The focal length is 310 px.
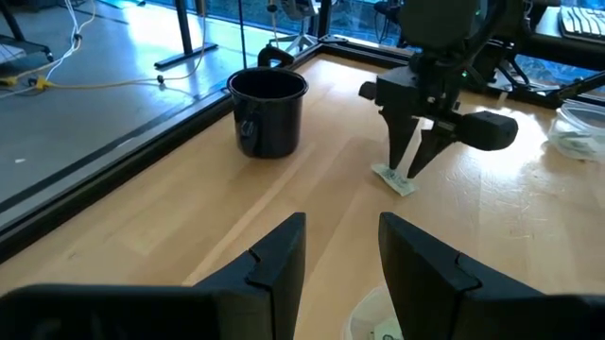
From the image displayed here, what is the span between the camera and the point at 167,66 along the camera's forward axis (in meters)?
2.59

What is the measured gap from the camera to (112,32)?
309.3 centimetres

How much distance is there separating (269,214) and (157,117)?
6.426 feet

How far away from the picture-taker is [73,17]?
3065 mm

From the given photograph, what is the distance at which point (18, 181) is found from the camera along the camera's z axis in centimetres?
147.2

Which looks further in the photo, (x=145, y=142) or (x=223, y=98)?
(x=223, y=98)

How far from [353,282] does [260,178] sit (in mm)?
168

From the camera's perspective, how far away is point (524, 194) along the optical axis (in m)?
0.41

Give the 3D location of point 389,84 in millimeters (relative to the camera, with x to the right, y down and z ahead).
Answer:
(90, -94, 325)

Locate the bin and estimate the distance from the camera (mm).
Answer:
[369, 317], 253 mm

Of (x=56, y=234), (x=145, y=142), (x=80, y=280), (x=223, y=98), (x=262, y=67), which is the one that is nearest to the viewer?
(x=80, y=280)

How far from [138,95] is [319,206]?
7.512 feet

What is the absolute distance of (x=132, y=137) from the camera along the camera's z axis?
1819 millimetres

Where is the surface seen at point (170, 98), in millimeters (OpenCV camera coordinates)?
(-972, -535, 2200)

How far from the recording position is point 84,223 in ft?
0.98

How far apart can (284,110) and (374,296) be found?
8.79 inches

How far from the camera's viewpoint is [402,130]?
1.239 feet

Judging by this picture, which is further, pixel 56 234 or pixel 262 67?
pixel 262 67
